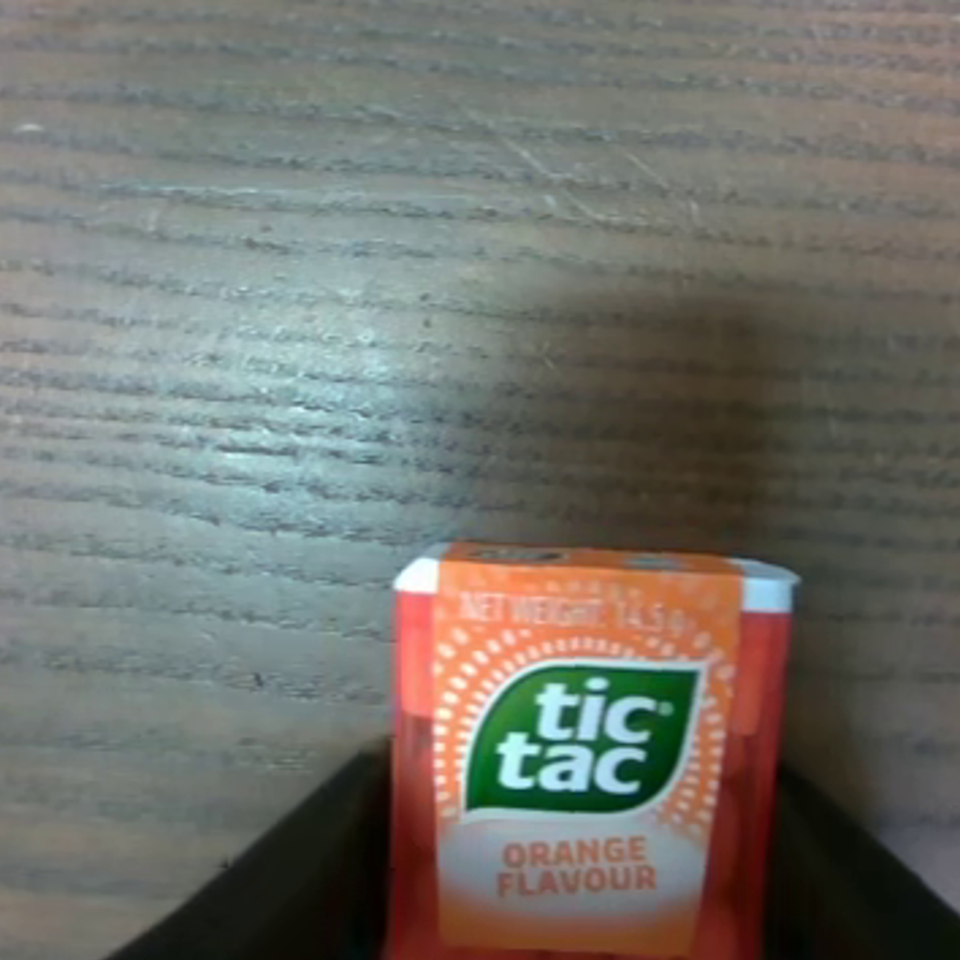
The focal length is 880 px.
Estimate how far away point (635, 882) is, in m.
0.077
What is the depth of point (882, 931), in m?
0.063
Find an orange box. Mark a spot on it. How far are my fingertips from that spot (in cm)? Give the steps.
Where the fingertips would meet: pixel (559, 816), depth ≈ 9.6 cm
Orange box: pixel (589, 663), depth ≈ 7.4 cm
Ahead = object depth - fingertip depth = 7.4 - 9.6 = -2.2 cm
Right of the fingertips ≈ 0.3 cm
Down from the fingertips ≈ -2.1 cm
Straight-line distance = √(ahead² + right² + down²) = √((-2.2)² + 0.3² + (-2.1)²) = 3.1 cm
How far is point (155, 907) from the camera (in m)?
0.097
